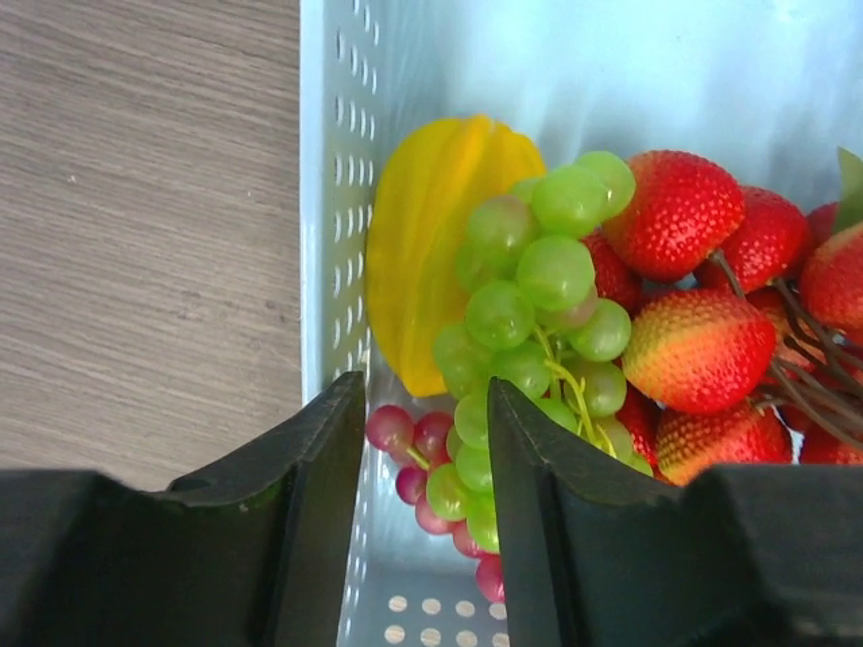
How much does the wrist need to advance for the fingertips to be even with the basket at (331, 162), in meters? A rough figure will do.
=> ~0.03 meters
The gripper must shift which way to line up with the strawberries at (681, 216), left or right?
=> right
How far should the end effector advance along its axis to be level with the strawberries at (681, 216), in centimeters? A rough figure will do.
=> ~4 centimeters
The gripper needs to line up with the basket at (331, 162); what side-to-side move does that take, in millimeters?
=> left by 23 millimeters
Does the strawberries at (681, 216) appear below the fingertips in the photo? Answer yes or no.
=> no
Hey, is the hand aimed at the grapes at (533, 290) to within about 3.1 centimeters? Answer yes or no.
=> no
